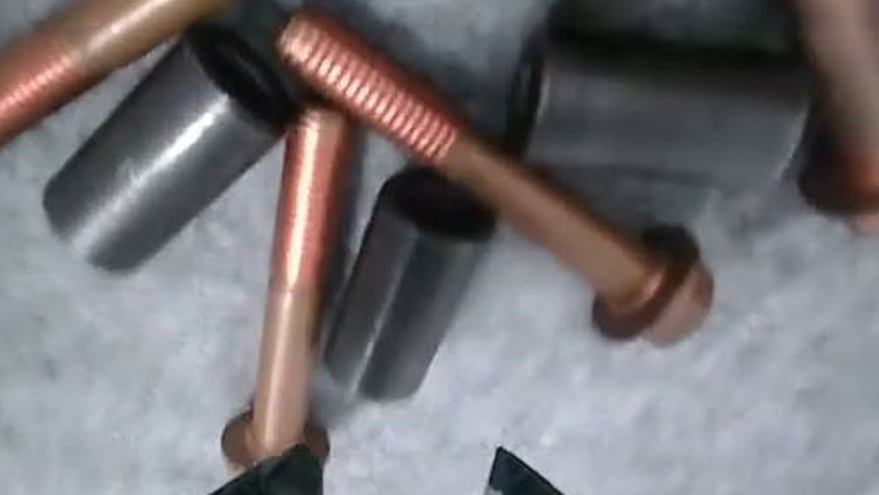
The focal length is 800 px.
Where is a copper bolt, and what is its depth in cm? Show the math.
Pixel: (653, 284)
Edges: (334, 21), (696, 327)
Apparent span = √((696 - 334)² + (327 - 21)²) = 474 px
Physical span ≈ 7.0 cm
Depth = focal length · physical span / apparent span = 800 · 7.0 / 474 = 11.8 cm
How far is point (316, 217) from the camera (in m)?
0.120
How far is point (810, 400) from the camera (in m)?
0.157
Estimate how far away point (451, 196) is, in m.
0.119
